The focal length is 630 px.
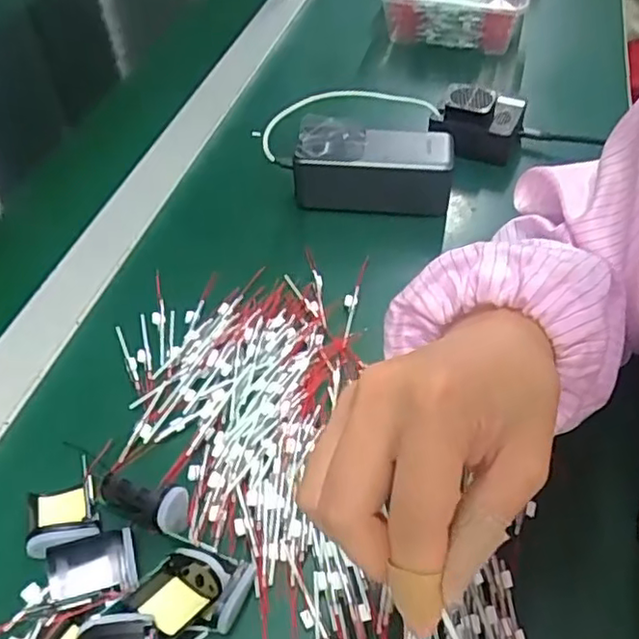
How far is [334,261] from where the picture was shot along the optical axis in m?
0.563

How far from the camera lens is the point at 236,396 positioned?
407mm

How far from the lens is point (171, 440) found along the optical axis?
0.395m

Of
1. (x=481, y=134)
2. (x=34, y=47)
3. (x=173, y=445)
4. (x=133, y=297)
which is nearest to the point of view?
(x=173, y=445)

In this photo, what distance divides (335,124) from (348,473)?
400 millimetres

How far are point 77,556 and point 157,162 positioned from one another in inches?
15.28

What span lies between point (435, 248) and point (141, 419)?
10.88 inches

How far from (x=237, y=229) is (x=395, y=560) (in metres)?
0.396

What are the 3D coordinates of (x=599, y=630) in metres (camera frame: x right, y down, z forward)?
(0.149, 0.166, 0.321)

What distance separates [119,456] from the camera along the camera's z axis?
388 millimetres

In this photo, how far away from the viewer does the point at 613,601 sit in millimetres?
327

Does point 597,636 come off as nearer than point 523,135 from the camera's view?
Yes

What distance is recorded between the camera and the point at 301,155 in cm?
51.4

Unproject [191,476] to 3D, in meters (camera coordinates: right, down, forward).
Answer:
(-0.076, 0.094, 0.378)

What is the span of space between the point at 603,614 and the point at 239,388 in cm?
24.8

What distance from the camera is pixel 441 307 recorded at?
274 millimetres

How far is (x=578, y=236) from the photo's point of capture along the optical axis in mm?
330

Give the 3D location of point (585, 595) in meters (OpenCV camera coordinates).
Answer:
(0.146, 0.152, 0.334)

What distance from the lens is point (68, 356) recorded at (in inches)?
17.54

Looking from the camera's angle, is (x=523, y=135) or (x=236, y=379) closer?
(x=236, y=379)

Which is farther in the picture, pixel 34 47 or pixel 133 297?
pixel 34 47

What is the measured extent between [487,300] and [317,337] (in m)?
0.190

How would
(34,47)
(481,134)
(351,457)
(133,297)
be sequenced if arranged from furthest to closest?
(34,47)
(481,134)
(133,297)
(351,457)
